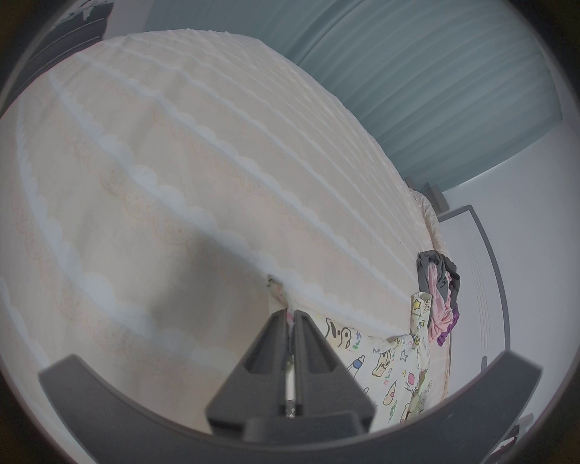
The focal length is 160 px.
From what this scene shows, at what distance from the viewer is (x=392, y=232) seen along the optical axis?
34.8cm

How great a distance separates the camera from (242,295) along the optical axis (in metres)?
0.10

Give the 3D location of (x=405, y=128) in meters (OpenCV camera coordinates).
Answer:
(0.888, -0.799, 0.896)

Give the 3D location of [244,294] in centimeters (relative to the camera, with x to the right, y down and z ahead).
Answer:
(-3.3, 4.5, 10.6)

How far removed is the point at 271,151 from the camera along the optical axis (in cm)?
18.1

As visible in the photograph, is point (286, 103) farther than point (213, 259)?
Yes

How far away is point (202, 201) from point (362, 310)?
0.21m

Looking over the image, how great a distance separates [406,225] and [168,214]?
0.64m

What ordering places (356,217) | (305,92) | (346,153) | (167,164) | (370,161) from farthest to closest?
(370,161), (305,92), (346,153), (356,217), (167,164)

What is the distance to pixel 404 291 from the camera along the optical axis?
11.27 inches

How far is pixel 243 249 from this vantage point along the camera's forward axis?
0.389ft

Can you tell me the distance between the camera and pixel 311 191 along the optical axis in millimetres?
199

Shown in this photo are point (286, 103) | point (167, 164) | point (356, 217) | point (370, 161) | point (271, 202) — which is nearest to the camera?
point (167, 164)

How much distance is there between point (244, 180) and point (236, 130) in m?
0.07

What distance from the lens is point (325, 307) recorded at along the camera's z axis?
0.477 ft

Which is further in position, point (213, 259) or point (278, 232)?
point (278, 232)

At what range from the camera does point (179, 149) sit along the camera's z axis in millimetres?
111

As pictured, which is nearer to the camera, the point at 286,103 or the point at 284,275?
the point at 284,275

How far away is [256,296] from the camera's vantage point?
111 mm

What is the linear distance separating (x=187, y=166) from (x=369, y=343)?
270 mm

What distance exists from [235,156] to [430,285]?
0.61 metres

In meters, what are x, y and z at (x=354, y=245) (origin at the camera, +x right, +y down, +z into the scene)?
(0.093, 0.020, 0.216)

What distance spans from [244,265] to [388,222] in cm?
37.3
